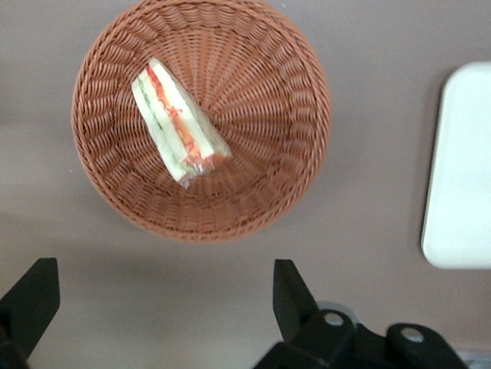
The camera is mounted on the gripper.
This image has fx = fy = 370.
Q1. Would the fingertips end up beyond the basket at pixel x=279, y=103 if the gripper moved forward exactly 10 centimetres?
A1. no

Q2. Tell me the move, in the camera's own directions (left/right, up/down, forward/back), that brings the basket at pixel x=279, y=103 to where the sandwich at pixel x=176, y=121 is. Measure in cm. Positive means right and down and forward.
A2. (-12.1, +2.7, -7.3)

